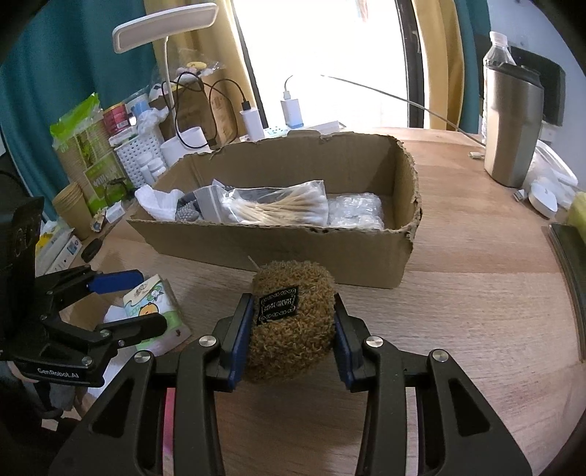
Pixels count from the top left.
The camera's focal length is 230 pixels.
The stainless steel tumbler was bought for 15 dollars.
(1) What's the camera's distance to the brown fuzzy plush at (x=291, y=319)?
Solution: 0.093 meters
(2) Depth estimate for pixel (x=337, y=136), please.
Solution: 0.198 meters
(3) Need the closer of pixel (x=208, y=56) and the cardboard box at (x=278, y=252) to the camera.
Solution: The cardboard box at (x=278, y=252)
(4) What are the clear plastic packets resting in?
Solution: An open cardboard box
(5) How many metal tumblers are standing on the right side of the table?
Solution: One
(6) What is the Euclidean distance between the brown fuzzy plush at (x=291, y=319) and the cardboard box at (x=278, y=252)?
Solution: 0.062 meters
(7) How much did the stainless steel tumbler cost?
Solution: The stainless steel tumbler cost 15 dollars.
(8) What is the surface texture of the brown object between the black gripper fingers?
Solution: Fuzzy and curly
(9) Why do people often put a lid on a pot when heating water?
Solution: A lid traps heat so the water boils faster.
